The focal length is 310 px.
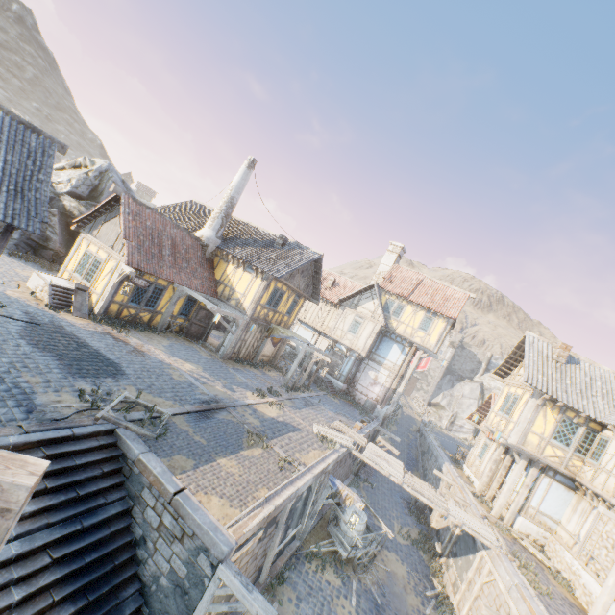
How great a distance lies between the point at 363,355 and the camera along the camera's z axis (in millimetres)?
25922

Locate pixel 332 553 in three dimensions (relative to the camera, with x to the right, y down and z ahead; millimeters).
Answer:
(1043, 10095, 12594)

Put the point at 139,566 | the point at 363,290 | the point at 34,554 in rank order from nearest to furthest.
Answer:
1. the point at 34,554
2. the point at 139,566
3. the point at 363,290

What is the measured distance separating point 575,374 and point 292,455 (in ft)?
51.5

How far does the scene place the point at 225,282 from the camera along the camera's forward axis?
19.9 meters

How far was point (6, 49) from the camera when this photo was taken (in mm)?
73938

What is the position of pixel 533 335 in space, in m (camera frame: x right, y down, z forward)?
(13.10, 1.64, 17.80)

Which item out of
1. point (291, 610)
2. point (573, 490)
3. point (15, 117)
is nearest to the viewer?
point (291, 610)

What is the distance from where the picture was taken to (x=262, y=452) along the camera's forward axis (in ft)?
34.6

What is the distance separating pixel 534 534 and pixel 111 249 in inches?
980

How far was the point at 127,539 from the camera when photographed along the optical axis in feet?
22.5

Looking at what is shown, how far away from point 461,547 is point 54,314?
2113 cm

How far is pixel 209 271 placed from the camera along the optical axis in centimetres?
1984

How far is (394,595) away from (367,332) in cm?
1691

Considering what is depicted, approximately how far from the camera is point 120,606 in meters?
6.27

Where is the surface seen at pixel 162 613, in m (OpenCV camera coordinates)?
(-3.00, 6.35, 6.38)

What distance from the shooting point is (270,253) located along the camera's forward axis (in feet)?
66.2

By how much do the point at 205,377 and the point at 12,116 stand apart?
1156 centimetres

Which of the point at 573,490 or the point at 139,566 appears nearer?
the point at 139,566

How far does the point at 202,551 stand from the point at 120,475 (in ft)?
9.15

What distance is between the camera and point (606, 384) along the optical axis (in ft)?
53.0

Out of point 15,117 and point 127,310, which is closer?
point 15,117

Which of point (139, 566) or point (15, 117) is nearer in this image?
point (139, 566)
